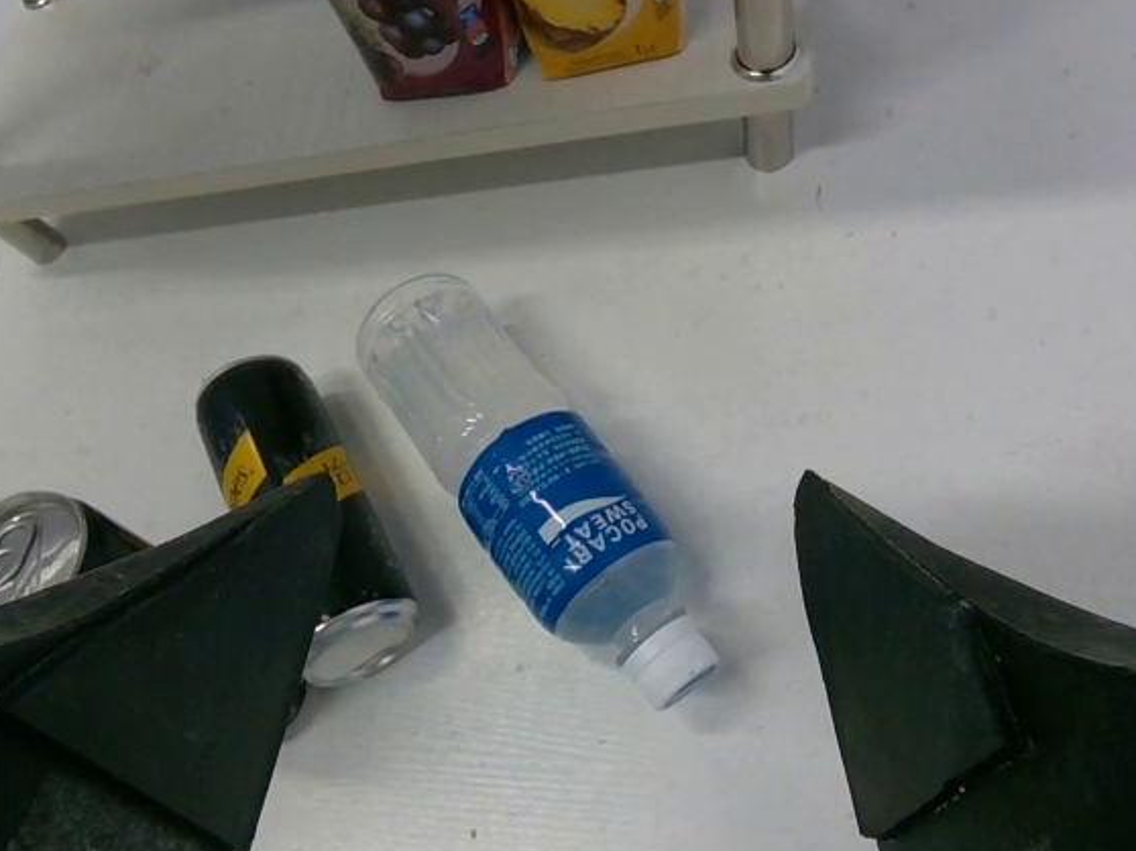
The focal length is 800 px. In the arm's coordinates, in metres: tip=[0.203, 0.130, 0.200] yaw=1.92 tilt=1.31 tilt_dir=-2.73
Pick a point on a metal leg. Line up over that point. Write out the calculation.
Metal leg: at (762, 66)
Where the gripper would land: (683, 624)
Offset right in the image ≈ 0.050 m
Offset up in the image ≈ 0.236 m
Image right, in the arm's axes = (cos(yaw), sin(yaw)) = (cos(1.92), sin(1.92)) = (-0.342, 0.940)
Image up, in the arm's axes = (-sin(yaw), cos(yaw)) = (-0.940, -0.342)
Move = offset right × image right + offset up × image up = 0.050 × (-0.342, 0.940) + 0.236 × (-0.940, -0.342) = (-0.239, -0.034) m
New position = tip + move = (0.203, 0.130) + (-0.239, -0.034) = (-0.036, 0.096) m
Distance to move = √((-0.239)² + (-0.034)²) = 0.241 m
Already lined up (within 0.02 m)? 0.241 ≥ 0.02, so no
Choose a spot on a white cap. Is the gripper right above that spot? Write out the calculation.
White cap: at (676, 658)
Where the gripper would land: (683, 624)
Offset right in the image ≈ -0.003 m
Offset up in the image ≈ -0.011 m
Image right, in the arm's axes = (cos(yaw), sin(yaw)) = (cos(1.92), sin(1.92)) = (-0.342, 0.940)
Image up, in the arm's axes = (-sin(yaw), cos(yaw)) = (-0.940, -0.342)
Move = offset right × image right + offset up × image up = -0.003 × (-0.342, 0.940) + (-0.011) × (-0.940, -0.342) = (0.011, 0.001) m
New position = tip + move = (0.203, 0.130) + (0.011, 0.001) = (0.214, 0.131) m
Distance to move = √(0.011² + 0.001²) = 0.011 m
Lined up (within 0.02 m)? 0.011 < 0.02, so yes
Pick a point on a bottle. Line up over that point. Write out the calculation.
Bottle: at (577, 540)
Where the gripper would land: (683, 624)
Offset right in the image ≈ -0.034 m
Offset up in the image ≈ 0.028 m
Image right, in the arm's axes = (cos(yaw), sin(yaw)) = (cos(1.92), sin(1.92)) = (-0.342, 0.940)
Image up, in the arm's axes = (-sin(yaw), cos(yaw)) = (-0.940, -0.342)
Move = offset right × image right + offset up × image up = -0.034 × (-0.342, 0.940) + 0.028 × (-0.940, -0.342) = (-0.015, -0.042) m
New position = tip + move = (0.203, 0.130) + (-0.015, -0.042) = (0.188, 0.088) m
Distance to move = √((-0.015)² + (-0.042)²) = 0.045 m
Already lined up (within 0.02 m)? 0.045 ≥ 0.02, so no
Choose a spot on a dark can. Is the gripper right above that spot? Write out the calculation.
Dark can: at (269, 432)
Where the gripper would land: (683, 624)
Offset right in the image ≈ -0.175 m
Offset up in the image ≈ 0.086 m
Image right, in the arm's axes = (cos(yaw), sin(yaw)) = (cos(1.92), sin(1.92)) = (-0.342, 0.940)
Image up, in the arm's axes = (-sin(yaw), cos(yaw)) = (-0.940, -0.342)
Move = offset right × image right + offset up × image up = -0.175 × (-0.342, 0.940) + 0.086 × (-0.940, -0.342) = (-0.021, -0.194) m
New position = tip + move = (0.203, 0.130) + (-0.021, -0.194) = (0.182, -0.064) m
Distance to move = √((-0.021)² + (-0.194)²) = 0.195 m
Lined up (within 0.02 m)? 0.195 ≥ 0.02, so no
